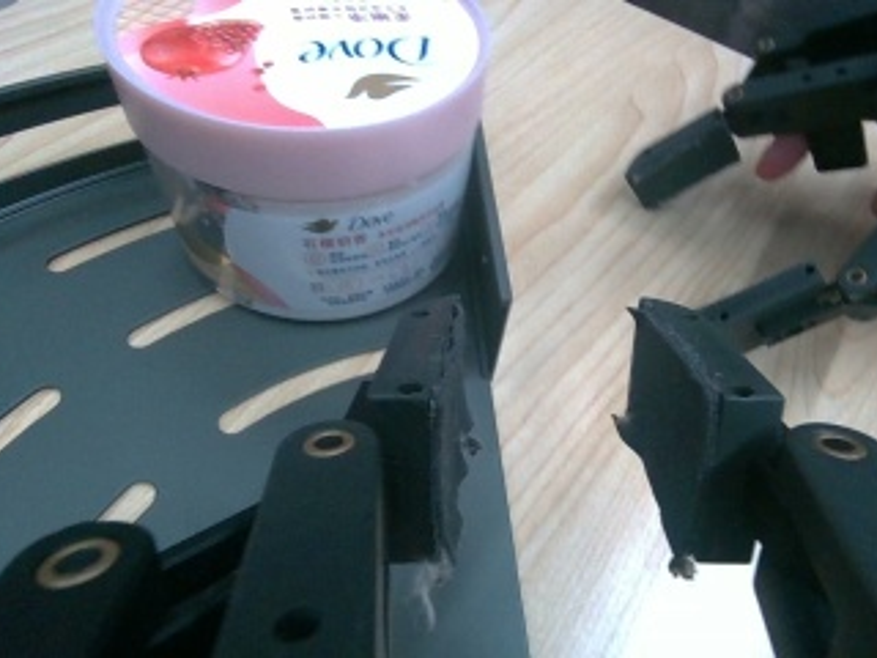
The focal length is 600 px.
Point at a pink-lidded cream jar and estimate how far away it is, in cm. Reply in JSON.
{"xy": [302, 102], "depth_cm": 13.3}
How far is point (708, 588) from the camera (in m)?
0.15
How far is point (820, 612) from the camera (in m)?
0.06
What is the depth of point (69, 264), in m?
0.18
